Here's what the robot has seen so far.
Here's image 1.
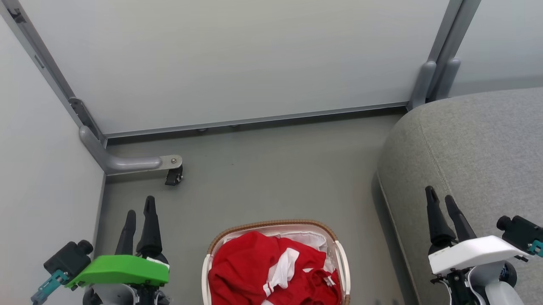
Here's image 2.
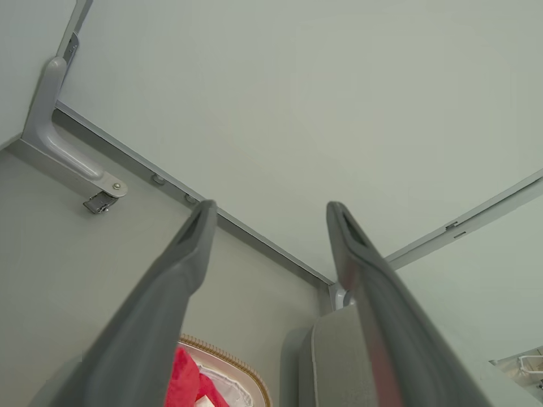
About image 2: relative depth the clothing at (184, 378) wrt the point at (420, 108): -8 inches.
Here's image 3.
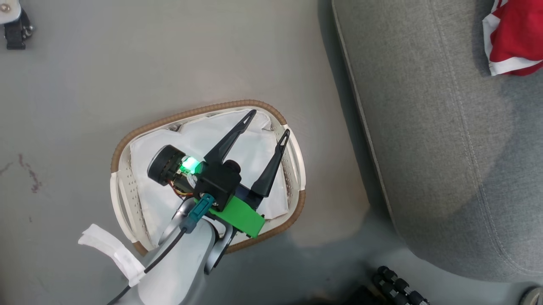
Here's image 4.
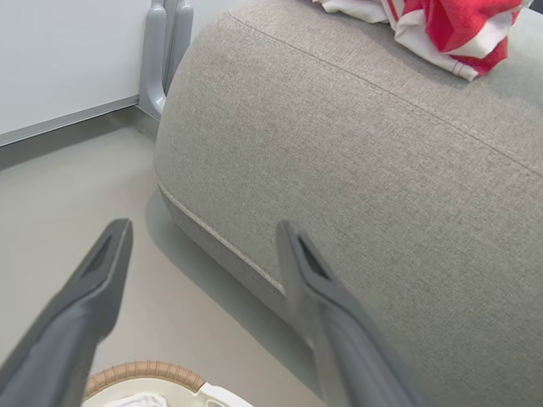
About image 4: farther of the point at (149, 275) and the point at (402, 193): The point at (149, 275).
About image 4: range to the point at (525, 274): 11 inches.
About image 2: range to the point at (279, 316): 31 inches.
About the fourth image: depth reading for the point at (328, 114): 12 inches.
